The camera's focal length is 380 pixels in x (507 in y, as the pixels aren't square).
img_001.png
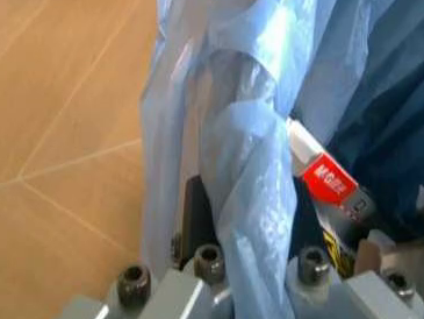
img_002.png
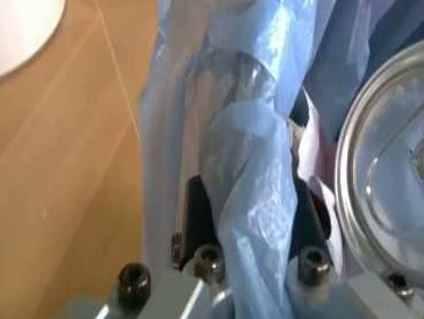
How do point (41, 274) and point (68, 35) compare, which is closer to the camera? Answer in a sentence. Comparing point (41, 274) and point (68, 35), the smaller distance from the camera belongs to point (41, 274).
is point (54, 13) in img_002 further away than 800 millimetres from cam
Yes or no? No.
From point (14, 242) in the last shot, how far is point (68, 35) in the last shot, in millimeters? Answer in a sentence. As the crow flies, point (14, 242) in the last shot to point (68, 35) in the last shot is 298 millimetres.
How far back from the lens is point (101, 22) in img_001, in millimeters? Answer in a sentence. Looking through the camera, point (101, 22) in img_001 is about 677 millimetres away.
